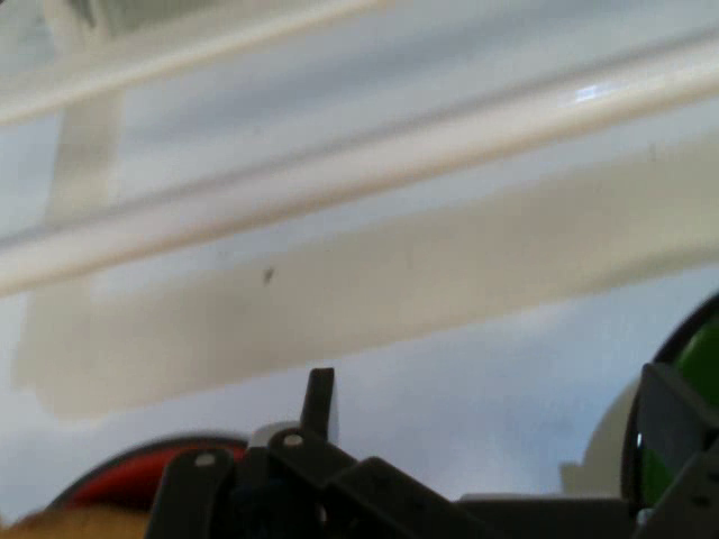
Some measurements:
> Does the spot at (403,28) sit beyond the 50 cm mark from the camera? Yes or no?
no
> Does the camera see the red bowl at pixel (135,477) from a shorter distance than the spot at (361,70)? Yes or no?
yes
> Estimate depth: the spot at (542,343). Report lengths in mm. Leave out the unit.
281
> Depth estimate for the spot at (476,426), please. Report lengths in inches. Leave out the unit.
10.7
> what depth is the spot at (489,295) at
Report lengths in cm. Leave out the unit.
29.6
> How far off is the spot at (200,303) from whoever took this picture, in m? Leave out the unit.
0.329
